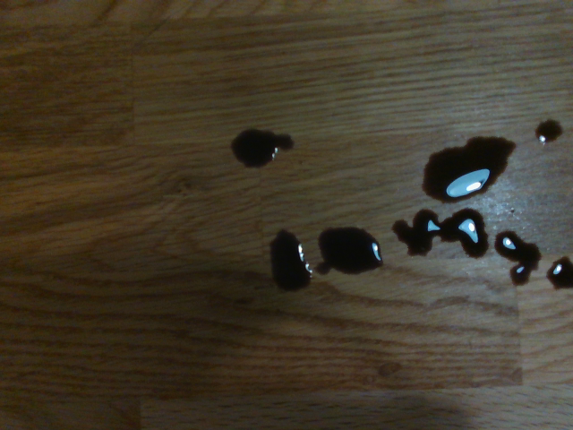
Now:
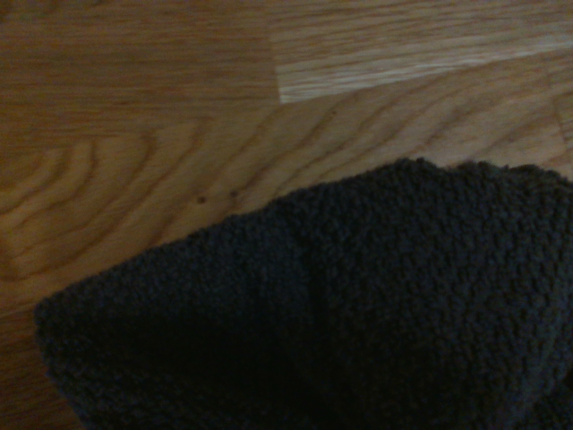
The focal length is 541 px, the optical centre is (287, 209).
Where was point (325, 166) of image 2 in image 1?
out of view
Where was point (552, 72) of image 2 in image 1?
out of view
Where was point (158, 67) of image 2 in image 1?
out of view
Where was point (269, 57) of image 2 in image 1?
out of view
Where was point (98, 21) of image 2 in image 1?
out of view
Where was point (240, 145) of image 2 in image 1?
out of view
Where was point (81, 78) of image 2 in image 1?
out of view
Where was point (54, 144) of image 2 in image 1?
out of view
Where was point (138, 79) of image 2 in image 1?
out of view
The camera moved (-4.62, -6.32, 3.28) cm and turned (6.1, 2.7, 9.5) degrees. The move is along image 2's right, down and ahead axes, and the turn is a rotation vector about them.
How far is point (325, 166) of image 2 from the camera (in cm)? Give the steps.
Match in image 1: out of view, so can't triangulate
Depth ≈ 19.9 cm
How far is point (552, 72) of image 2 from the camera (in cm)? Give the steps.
Match in image 1: out of view, so can't triangulate
Depth ≈ 20.8 cm
